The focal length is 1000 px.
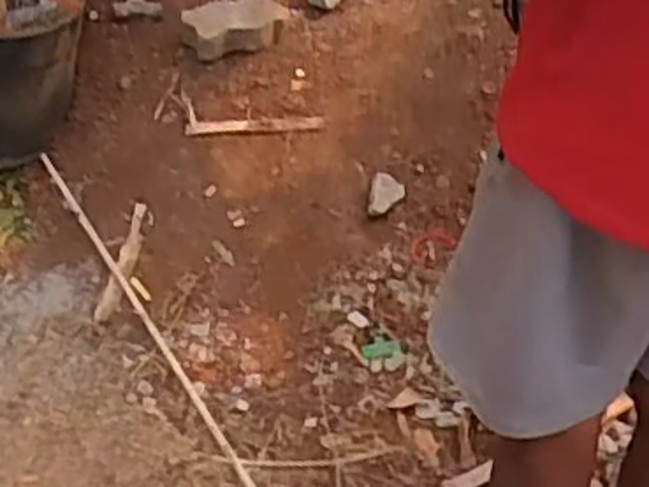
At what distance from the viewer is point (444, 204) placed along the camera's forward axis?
1901 mm

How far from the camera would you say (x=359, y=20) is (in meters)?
2.068

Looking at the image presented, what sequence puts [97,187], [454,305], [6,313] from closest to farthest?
[454,305], [6,313], [97,187]

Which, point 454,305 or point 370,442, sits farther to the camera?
point 370,442

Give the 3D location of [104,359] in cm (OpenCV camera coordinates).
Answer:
(-35.7, 18.8, 161.9)

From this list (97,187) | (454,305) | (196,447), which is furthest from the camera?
(97,187)

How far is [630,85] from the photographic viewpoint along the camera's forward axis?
0.721 m

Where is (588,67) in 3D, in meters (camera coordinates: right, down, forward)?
(0.192, -0.128, 0.724)

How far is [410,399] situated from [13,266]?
28.58 inches

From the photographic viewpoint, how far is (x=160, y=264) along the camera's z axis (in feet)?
5.714

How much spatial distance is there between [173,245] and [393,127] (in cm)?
49.6

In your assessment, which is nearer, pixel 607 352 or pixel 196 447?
pixel 607 352

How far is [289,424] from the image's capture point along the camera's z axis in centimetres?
156.3

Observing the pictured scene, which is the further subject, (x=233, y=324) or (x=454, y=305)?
(x=233, y=324)

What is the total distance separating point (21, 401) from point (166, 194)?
466 millimetres

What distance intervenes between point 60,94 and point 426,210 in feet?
2.342

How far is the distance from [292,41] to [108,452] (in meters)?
0.920

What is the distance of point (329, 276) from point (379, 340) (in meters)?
0.163

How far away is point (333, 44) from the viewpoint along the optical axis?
6.619 feet

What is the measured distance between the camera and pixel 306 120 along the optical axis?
6.383 ft

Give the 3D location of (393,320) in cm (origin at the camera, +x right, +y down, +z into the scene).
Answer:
(11.6, 13.1, 170.5)

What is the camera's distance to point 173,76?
76.48 inches

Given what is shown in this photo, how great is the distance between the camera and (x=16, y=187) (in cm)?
184.0
